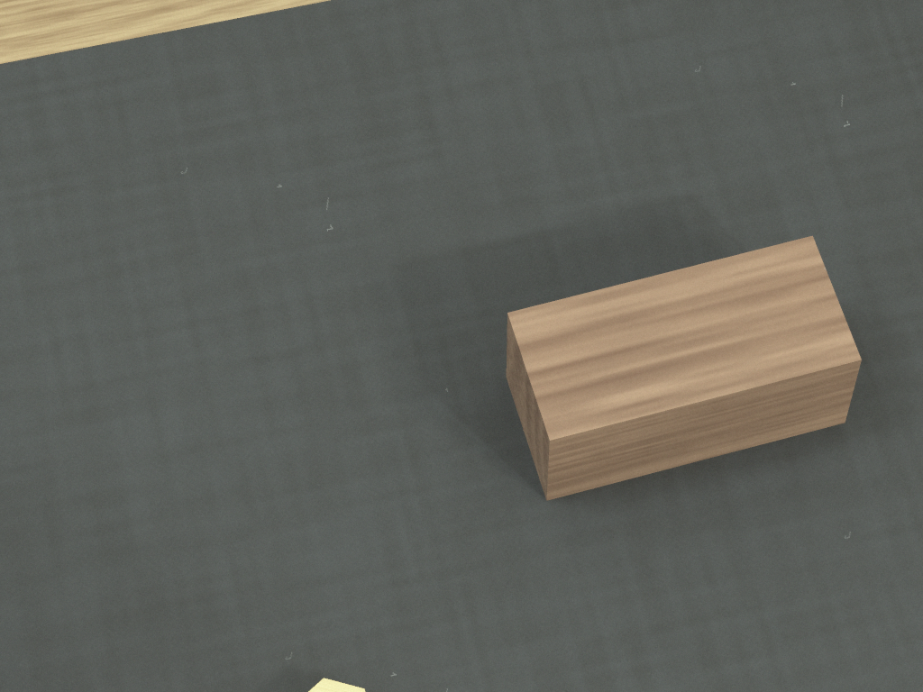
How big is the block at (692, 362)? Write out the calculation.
Physical size ≈ 9.3 cm
Opposite edges: (516, 409), (846, 323)
Size in the image = √((846 − 516)² + (409 − 323)²) = 341 px
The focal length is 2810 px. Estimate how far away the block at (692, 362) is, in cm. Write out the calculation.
Distance from the camera = focal length × physical size ÷ size in the image = 2810 × 9.3 ÷ 341 = 76.6 cm
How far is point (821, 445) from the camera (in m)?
0.775
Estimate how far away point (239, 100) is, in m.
0.828
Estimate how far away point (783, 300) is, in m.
0.753
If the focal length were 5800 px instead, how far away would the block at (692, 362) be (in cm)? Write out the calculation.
Distance from the camera = focal length × physical size ÷ size in the image = 5800 × 9.3 ÷ 341 = 158.2 cm
